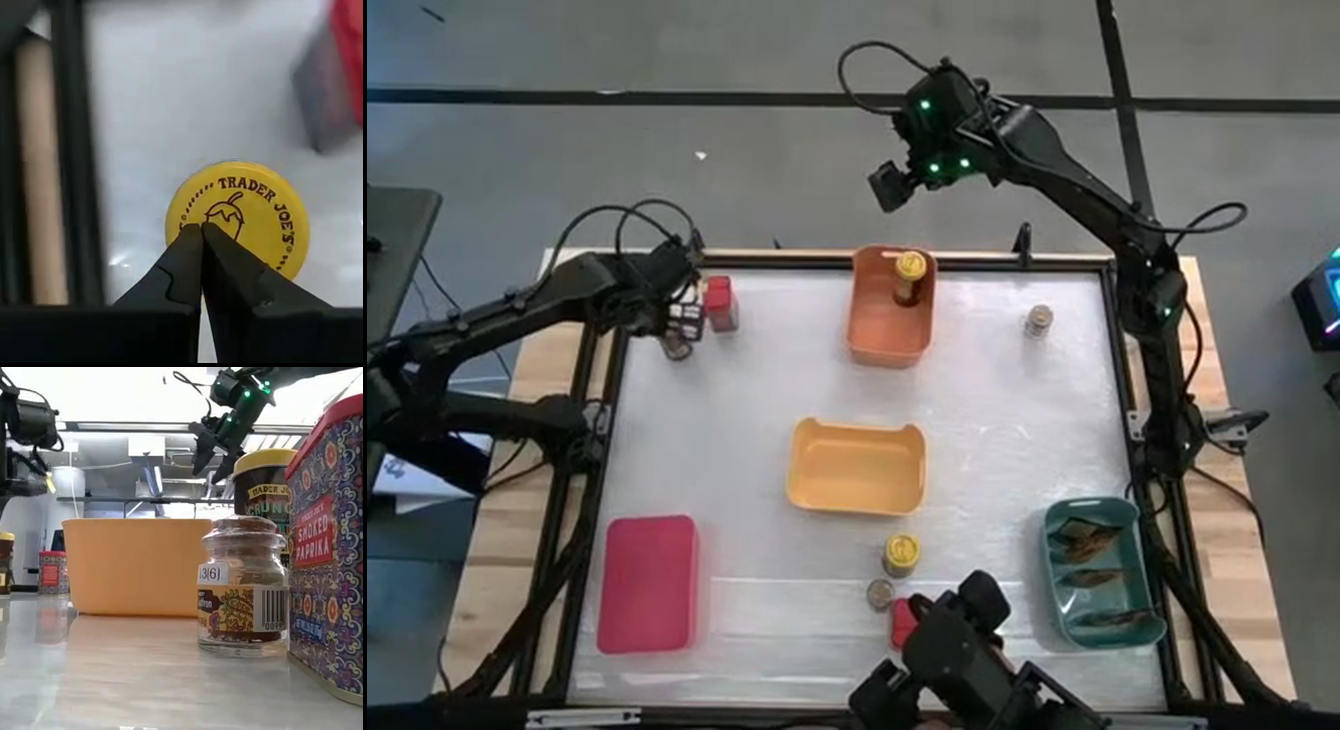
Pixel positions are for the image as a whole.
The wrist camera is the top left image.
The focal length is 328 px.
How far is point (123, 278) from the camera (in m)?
0.221
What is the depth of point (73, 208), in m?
0.217
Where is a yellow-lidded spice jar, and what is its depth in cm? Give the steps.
Location: (238, 222)
Edges: (175, 194), (309, 231)
Size in pixels = √((309 − 175)² + (231 − 194)²) = 139 px
True size ≈ 4.7 cm
Depth = focal length × true size / size in pixels = 328 × 4.7 / 139 = 11.1 cm
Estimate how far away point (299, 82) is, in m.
0.200
